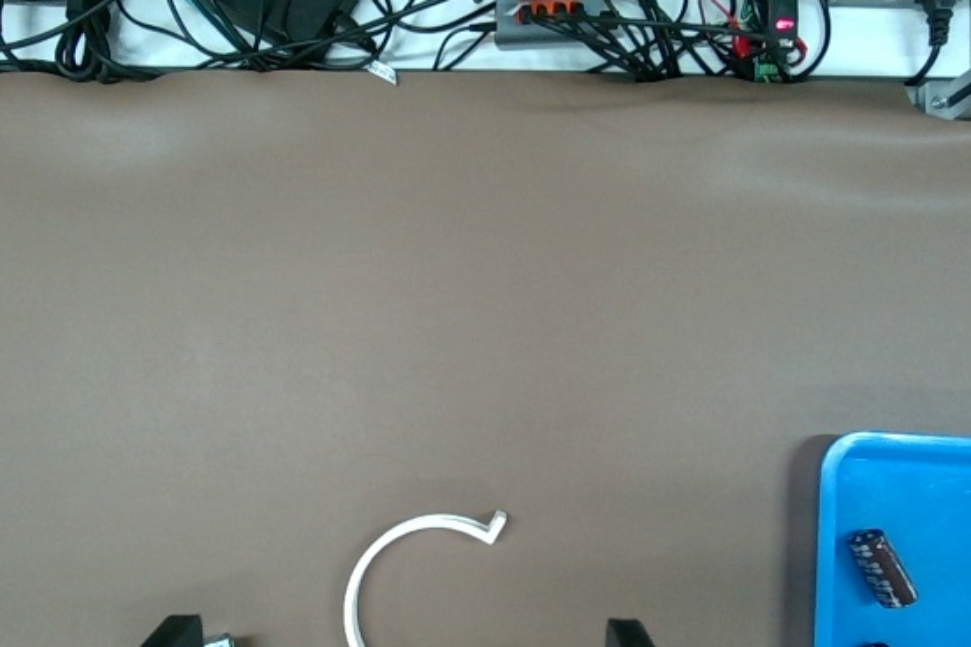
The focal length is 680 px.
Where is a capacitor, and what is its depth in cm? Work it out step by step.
Pixel: (876, 558)
Opposite edges: (862, 531), (902, 605)
Size in pixels = sqrt((902 - 862)**2 + (605 - 531)**2) = 84 px
True size ~ 6.6 cm
Depth = focal length * true size / size in pixels = 680 * 6.6 / 84 = 53.4 cm
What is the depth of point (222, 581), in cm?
60.1
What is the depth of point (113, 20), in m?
0.64
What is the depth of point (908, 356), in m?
0.60
